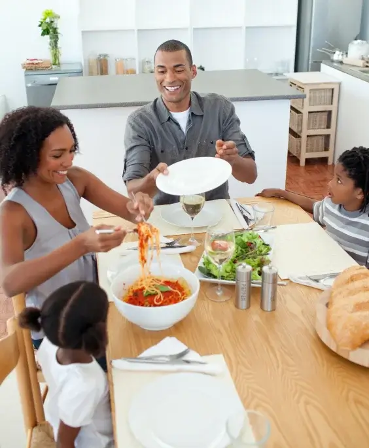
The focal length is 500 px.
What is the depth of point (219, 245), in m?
1.40
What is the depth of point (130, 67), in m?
5.75
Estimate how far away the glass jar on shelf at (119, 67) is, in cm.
569.1
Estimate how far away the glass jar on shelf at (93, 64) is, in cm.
569.1
